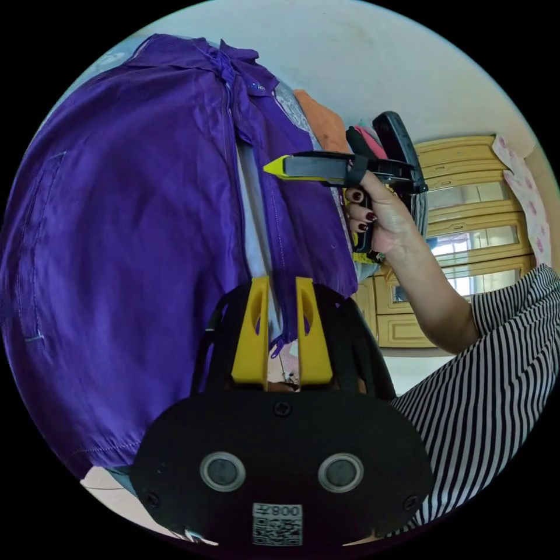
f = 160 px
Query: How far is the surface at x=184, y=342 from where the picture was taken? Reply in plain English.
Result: Somewhere near 4.9 inches.
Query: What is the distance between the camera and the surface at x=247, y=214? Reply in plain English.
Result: I'd say 7.5 inches.
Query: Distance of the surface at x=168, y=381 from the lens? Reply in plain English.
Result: 4.2 inches or so.
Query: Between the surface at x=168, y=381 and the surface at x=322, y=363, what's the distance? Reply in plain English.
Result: They're about 5.2 inches apart.
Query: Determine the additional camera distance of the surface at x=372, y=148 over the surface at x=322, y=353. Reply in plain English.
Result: Around 25.7 inches deeper.
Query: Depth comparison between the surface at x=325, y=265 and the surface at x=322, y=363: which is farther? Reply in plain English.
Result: I'd go with the surface at x=325, y=265.
